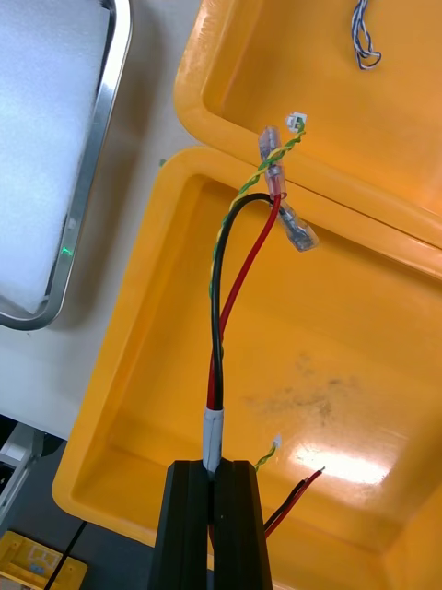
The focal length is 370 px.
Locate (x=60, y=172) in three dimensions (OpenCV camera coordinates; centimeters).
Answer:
(-11.2, -9.0, 26.6)

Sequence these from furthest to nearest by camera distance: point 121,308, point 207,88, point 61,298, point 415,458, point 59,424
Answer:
point 59,424, point 415,458, point 61,298, point 121,308, point 207,88

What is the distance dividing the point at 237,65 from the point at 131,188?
0.11 m

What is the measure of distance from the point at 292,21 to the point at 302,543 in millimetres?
424

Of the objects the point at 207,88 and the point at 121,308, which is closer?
the point at 207,88

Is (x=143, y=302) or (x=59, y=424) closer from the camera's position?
(x=143, y=302)

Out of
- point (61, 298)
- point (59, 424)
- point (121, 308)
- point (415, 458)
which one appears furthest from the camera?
point (59, 424)

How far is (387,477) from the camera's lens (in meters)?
0.33

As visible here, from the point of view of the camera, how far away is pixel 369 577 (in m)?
0.34

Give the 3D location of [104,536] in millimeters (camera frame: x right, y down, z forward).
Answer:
(-450, 1004, 1490)

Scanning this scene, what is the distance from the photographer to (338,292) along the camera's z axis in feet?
0.92

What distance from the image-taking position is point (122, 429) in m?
0.34

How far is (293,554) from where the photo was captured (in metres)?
0.33

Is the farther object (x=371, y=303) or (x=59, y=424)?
(x=59, y=424)

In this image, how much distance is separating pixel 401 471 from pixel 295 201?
278mm

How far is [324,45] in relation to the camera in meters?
0.23

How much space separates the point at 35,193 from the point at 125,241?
0.247ft

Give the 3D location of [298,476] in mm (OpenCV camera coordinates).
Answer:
(80, 170, 339)

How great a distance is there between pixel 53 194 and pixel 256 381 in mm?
219

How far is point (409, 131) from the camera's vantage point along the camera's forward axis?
0.786 feet

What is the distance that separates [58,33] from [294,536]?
45.3cm

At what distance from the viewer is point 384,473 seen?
330 millimetres

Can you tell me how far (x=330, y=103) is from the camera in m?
0.24
